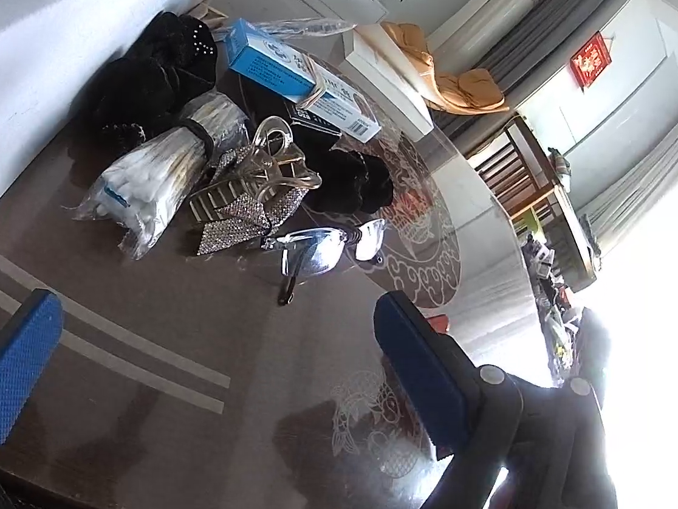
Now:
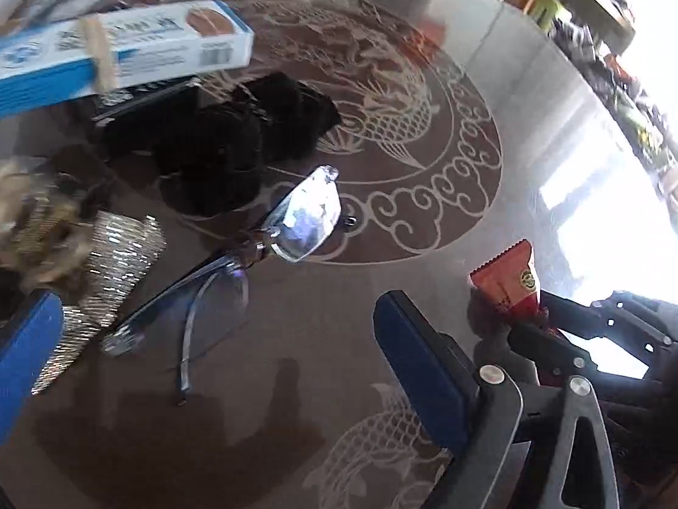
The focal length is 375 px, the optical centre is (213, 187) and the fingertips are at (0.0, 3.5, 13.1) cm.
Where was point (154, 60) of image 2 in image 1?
[334, 108]
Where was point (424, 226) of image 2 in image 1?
[409, 289]
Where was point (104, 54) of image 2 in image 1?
[321, 88]
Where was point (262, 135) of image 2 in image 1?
[361, 184]
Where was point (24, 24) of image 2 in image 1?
[264, 28]
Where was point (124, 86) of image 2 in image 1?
[309, 110]
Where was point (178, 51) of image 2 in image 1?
[347, 113]
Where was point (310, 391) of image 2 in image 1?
[342, 337]
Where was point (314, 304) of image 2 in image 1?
[354, 290]
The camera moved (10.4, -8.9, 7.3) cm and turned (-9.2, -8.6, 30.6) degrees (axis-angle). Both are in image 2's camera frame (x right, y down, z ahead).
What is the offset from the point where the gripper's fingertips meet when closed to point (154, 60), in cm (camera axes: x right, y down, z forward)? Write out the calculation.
Match in image 1: (334, 108)
Lens distortion: small
Corrected for the turn = (334, 108) rotated by (9.2, 8.6, -30.6) degrees = (325, -35)
Shift in x = 325 - 154 = 171 px
Pixels from centre = 325 - 213 = 112 px
Depth = (focal length * move right - pixels from centre * move ahead) / shift = (375 * 10.4 - 112 * 7.3) / 171 = (3900 - 817.6) / 171 = 3082.4 / 171 = 18.0 cm
Right of the camera ~ -3.0 cm
Down from the camera ~ -6.4 cm
From the fingertips = (right, down, depth) - fingertips = (-3.0, -6.4, 18.0) - (0.0, 3.5, 13.1) = (-3.0, -9.9, 4.9) cm
Would the fingertips close on that exact spot? no
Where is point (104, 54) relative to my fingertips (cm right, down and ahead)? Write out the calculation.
Match in image 1: (321, 88)
Lens distortion: small
Corrected for the turn = (321, 88) rotated by (9.2, 8.6, -30.6) degrees = (301, -47)
Shift in x = 301 - 104 = 197 px
Pixels from centre = 301 - 213 = 88 px
Depth = (focal length * move right - pixels from centre * move ahead) / shift = (375 * 10.4 - 88 * 7.3) / 197 = (3900 - 642.4) / 197 = 3257.6 / 197 = 16.5 cm
Right of the camera ~ -5.2 cm
Down from the camera ~ -6.3 cm
From the fingertips = (right, down, depth) - fingertips = (-5.2, -6.3, 16.5) - (0.0, 3.5, 13.1) = (-5.2, -9.8, 3.4) cm
Would the fingertips close on that exact spot? no
